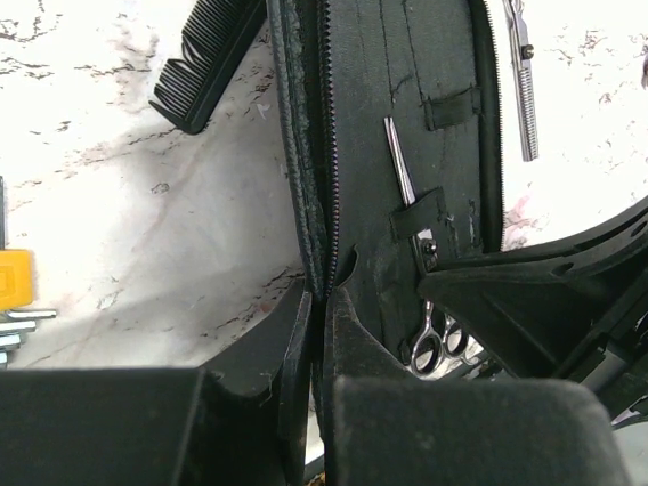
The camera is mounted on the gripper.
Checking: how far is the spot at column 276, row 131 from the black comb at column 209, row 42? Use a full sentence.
The 3D distance between the spot at column 276, row 131 and the black comb at column 209, row 42 comes to 4.2 centimetres.
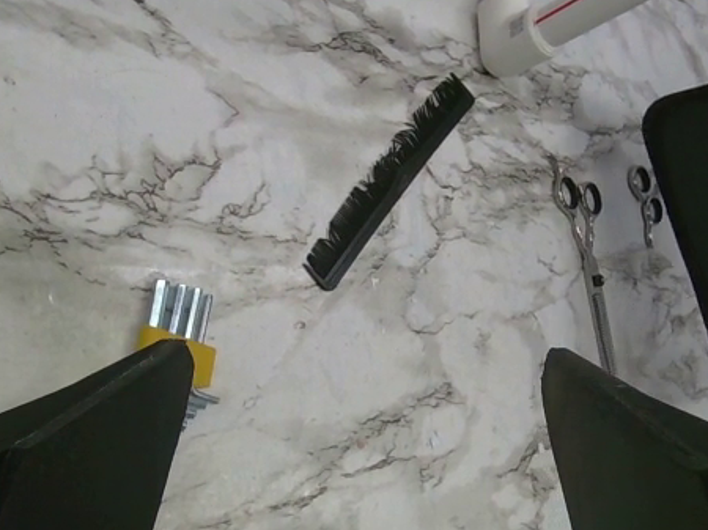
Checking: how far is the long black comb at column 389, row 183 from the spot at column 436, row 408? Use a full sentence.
The 3D distance between the long black comb at column 389, row 183 and the spot at column 436, row 408 comes to 12.8 centimetres.
